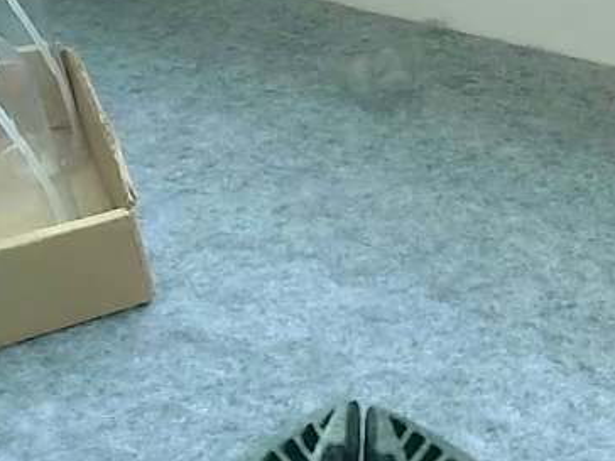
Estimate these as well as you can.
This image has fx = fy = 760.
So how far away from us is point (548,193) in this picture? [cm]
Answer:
32.6cm
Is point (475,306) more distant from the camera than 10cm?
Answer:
Yes
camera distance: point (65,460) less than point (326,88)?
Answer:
Yes
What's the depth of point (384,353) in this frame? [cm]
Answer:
25.8cm
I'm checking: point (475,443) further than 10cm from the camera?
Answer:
Yes
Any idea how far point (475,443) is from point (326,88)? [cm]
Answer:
23.9cm
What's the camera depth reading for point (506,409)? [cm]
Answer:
23.4cm
